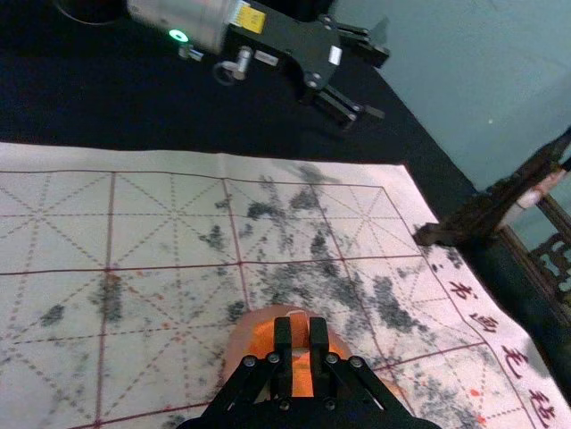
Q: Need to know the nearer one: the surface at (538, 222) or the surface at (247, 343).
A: The surface at (247, 343)
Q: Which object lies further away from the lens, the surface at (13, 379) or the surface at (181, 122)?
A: The surface at (181, 122)
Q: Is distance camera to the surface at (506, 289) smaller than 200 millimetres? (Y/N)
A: N
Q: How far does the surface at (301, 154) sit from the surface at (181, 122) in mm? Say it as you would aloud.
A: One hundred forty-one millimetres
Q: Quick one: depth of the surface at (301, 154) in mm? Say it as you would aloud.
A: Four hundred twenty millimetres
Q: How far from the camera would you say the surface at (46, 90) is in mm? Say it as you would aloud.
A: Three hundred fifty-nine millimetres
